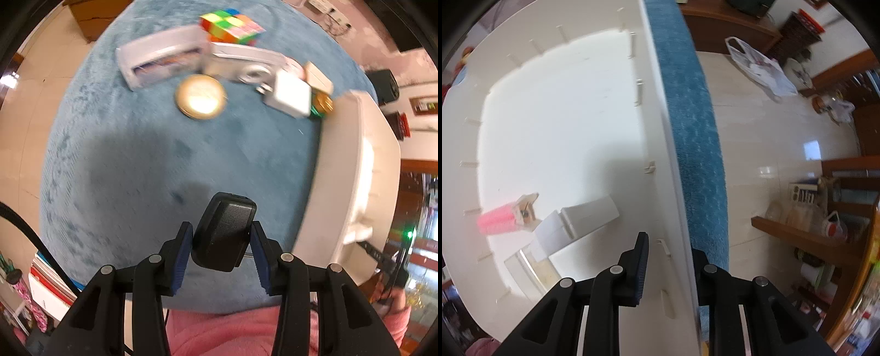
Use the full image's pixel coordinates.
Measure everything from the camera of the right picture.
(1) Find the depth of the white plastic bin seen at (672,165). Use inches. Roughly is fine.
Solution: Its depth is about 2 in.
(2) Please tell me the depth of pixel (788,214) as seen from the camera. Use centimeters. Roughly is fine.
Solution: About 72 cm.
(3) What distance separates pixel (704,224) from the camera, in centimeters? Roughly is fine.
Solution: 13 cm, roughly.
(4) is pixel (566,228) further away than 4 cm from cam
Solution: Yes.
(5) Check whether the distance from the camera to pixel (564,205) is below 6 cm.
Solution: No.
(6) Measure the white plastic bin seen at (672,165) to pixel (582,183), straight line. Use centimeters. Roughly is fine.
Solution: Estimated: 10 cm.
